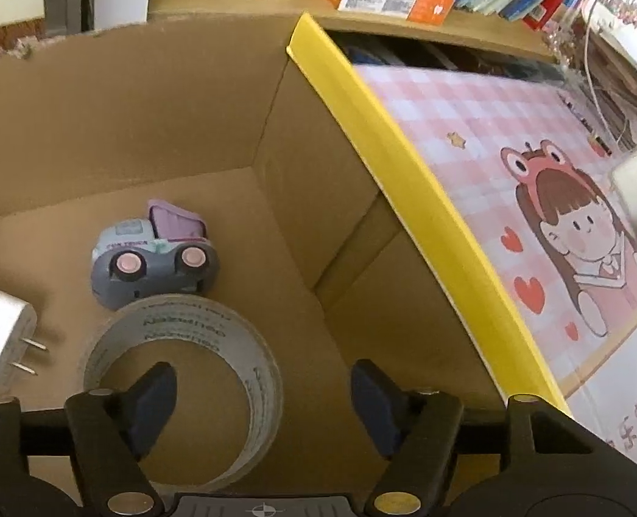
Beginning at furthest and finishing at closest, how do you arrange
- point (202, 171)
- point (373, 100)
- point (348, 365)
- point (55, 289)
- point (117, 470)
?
point (202, 171) → point (348, 365) → point (55, 289) → point (373, 100) → point (117, 470)

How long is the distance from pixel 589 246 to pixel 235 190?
1.148ft

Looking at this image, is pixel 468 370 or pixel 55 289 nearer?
pixel 468 370

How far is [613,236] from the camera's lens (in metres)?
0.43

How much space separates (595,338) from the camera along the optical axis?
334mm

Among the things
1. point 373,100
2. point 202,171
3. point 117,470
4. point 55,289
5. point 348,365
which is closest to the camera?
point 117,470

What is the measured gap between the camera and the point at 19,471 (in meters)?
0.06

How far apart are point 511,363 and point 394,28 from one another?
38.3 cm

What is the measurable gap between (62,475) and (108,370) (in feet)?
0.18

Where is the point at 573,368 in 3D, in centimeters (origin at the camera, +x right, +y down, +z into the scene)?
(20.1, 8.4, 30.7)

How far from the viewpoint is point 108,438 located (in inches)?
2.85

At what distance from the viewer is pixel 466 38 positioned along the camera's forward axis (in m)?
0.47

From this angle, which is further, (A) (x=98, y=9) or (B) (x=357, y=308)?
(A) (x=98, y=9)

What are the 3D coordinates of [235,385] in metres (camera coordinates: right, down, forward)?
(-0.040, 0.063, 0.216)

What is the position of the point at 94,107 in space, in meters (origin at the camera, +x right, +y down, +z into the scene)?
(-0.103, -0.072, 0.186)

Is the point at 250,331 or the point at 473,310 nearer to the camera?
the point at 473,310

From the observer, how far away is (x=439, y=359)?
0.18m

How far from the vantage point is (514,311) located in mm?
144

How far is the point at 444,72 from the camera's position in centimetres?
47.0

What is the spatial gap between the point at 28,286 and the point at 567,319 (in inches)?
14.94

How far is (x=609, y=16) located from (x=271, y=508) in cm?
86.3

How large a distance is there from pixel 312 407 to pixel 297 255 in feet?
0.28

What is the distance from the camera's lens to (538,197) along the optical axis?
40.6cm
